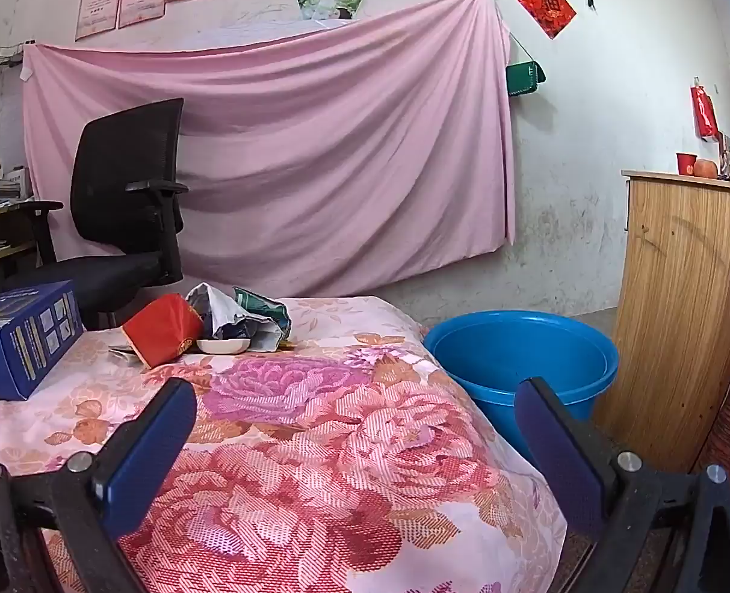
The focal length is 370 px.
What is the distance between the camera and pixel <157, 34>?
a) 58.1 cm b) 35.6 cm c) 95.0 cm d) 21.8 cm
c
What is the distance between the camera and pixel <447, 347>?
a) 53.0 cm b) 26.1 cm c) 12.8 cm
a
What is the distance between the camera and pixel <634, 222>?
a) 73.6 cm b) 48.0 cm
a
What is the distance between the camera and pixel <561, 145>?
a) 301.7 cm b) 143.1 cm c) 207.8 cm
b
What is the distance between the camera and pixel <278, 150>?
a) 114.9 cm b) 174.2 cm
a
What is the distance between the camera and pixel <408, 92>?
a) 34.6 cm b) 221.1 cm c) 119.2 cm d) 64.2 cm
c
